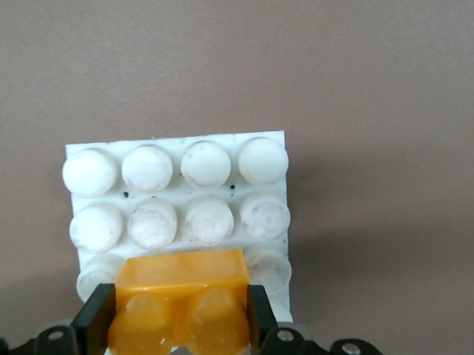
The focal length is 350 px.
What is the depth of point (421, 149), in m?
0.217
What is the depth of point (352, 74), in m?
0.209
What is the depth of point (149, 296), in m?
0.148
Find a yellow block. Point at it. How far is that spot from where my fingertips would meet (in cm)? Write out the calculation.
Where the fingertips would meet: at (180, 301), depth ≈ 16.4 cm
Yellow block: at (180, 298), depth ≈ 15.1 cm
Ahead = object depth - fingertip depth = 15.1 - 16.4 = -1.3 cm
Right of the fingertips ≈ 0.1 cm
Down from the fingertips ≈ -0.6 cm
Total distance = √(ahead² + right² + down²) = √((-1.3)² + 0.1² + (-0.6)²) = 1.4 cm
